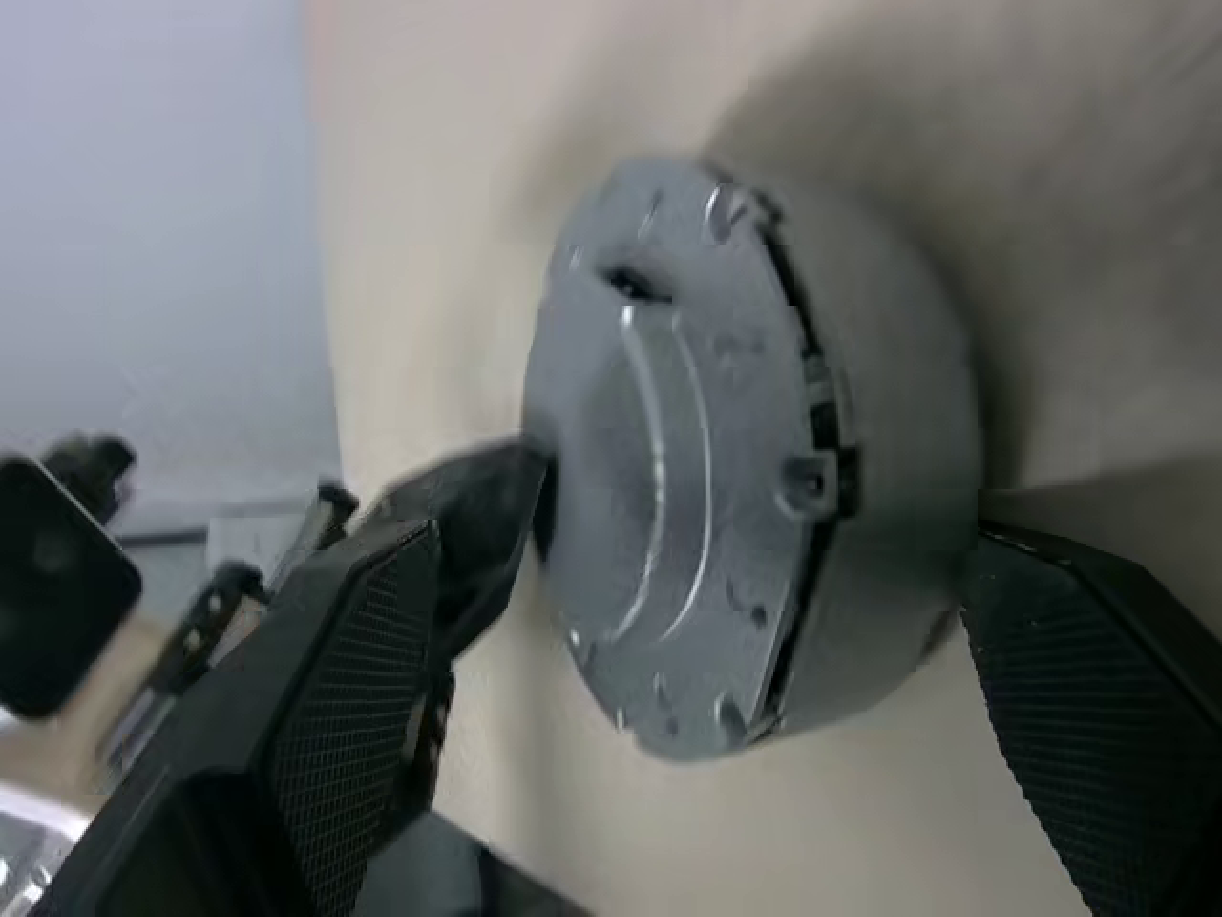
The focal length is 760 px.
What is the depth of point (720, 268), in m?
0.085
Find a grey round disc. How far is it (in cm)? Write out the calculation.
Pixel: (694, 405)
Opposite edges: (647, 162), (781, 729)
Apparent size = √((781 - 647)² + (729 - 162)²) = 583 px
True size ≈ 7.3 cm
Depth = focal length × true size / apparent size = 760 × 7.3 / 583 = 9.5 cm
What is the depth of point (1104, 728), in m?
0.068
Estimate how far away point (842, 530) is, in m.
0.077
